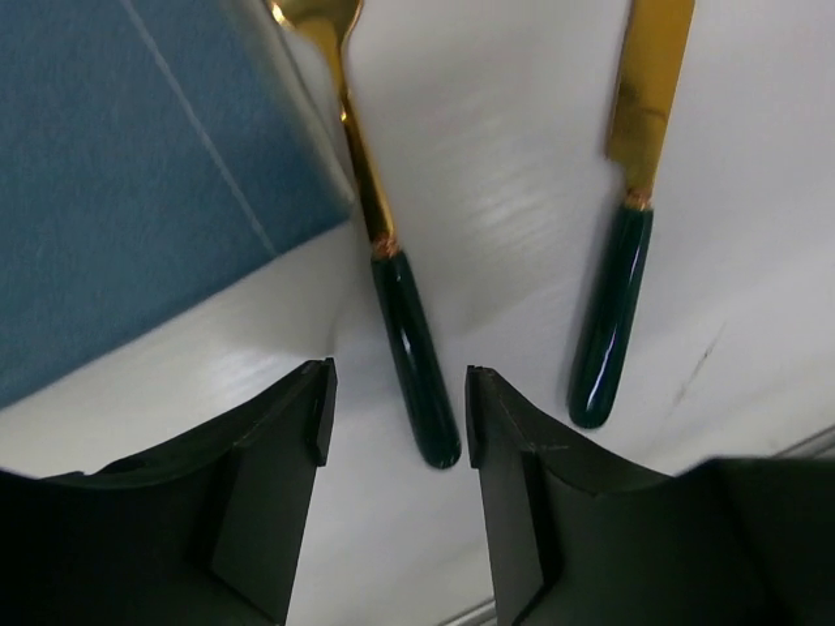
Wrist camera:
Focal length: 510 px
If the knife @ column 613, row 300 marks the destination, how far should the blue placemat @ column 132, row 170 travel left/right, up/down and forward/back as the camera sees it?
Right: 0.126 m, down: 0.027 m, forward: 0.049 m
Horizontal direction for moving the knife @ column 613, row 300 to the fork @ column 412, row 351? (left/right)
Left
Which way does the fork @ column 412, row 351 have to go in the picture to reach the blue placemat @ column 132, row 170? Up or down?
Up
